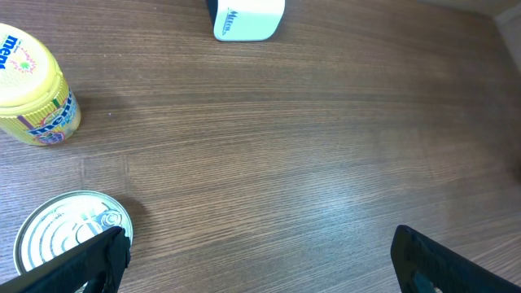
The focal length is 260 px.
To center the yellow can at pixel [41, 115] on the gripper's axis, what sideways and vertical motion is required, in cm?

left: 15.3, up: 1.2

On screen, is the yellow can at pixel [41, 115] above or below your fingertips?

above

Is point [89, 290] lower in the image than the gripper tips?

yes

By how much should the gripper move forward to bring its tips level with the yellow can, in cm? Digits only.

10.2

